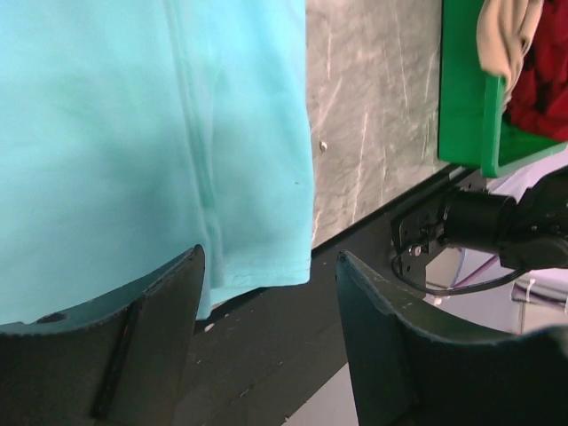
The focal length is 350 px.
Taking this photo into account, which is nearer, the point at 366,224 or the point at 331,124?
the point at 331,124

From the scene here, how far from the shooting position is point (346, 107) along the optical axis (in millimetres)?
269

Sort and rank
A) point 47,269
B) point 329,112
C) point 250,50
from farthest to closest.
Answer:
point 329,112
point 250,50
point 47,269

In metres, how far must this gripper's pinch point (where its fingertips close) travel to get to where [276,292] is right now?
0.107

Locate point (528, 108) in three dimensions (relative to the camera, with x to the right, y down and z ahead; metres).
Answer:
(0.296, -0.129, 0.414)

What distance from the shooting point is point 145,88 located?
0.173 metres

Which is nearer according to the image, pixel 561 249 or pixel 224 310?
pixel 224 310

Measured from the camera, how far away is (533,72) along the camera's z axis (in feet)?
1.222

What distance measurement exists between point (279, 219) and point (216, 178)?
5.1 centimetres

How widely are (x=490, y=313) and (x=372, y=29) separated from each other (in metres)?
0.498

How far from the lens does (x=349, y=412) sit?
1.079 ft

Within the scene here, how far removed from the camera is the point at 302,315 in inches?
10.58

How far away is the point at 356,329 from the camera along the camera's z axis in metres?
0.110

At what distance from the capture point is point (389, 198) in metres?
0.324

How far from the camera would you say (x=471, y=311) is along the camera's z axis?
0.505 metres

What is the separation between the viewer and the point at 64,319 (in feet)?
0.243

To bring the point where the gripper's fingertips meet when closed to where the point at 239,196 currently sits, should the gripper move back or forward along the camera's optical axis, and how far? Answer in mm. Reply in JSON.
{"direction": "forward", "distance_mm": 68}

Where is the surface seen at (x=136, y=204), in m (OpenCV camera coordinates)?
(-0.076, -0.006, 0.179)

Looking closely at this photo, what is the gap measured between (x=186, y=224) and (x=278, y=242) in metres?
0.063

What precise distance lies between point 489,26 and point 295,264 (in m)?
0.253

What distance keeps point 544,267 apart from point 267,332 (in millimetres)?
241

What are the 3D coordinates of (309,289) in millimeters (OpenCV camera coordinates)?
(21, 58, 270)

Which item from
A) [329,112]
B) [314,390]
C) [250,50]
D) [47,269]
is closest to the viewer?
[47,269]

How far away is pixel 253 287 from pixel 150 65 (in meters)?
0.142

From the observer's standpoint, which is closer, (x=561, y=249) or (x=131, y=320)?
(x=131, y=320)

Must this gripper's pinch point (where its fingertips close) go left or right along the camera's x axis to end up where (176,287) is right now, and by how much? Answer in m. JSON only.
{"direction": "left", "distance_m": 0.029}

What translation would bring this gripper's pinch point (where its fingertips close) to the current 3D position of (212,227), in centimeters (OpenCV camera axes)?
(-3.6, -1.0, 6.0)
